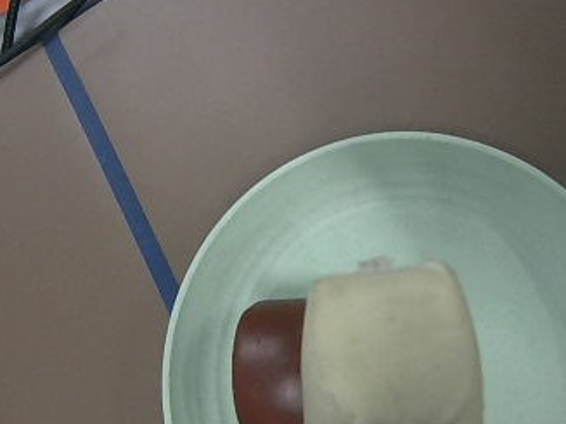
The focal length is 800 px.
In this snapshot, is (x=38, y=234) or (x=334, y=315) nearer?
(x=334, y=315)

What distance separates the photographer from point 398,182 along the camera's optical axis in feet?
1.124

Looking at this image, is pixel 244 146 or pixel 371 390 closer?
pixel 371 390

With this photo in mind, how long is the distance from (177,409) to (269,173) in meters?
0.111

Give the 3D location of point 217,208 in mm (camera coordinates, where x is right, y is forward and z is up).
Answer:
(-30, 376, 2)

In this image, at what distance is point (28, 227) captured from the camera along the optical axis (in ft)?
1.324

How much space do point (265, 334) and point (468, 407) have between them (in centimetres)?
16.5

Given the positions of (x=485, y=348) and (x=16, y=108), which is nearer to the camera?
(x=485, y=348)

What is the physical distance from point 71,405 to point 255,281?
10.7cm

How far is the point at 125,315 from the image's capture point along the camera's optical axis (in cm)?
38.1

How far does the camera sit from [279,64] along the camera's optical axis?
1.245ft

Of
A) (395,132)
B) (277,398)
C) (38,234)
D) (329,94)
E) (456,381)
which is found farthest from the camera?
(38,234)

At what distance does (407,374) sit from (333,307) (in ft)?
0.078

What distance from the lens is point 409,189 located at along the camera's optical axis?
13.49 inches

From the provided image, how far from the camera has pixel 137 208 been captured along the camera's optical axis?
388mm

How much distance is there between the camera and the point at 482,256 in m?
0.333

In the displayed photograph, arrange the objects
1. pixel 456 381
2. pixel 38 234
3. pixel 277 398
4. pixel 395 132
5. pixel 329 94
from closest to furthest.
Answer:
pixel 456 381 → pixel 277 398 → pixel 395 132 → pixel 329 94 → pixel 38 234

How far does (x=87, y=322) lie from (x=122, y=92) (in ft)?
0.371

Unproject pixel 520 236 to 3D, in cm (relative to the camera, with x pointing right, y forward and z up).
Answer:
(9.8, 32.7, -1.0)

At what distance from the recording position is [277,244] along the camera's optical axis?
35.5 centimetres

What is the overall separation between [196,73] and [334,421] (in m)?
0.259

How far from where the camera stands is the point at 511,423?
0.320 meters

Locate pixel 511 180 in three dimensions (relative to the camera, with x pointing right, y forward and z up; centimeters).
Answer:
(9.3, 32.1, 1.3)
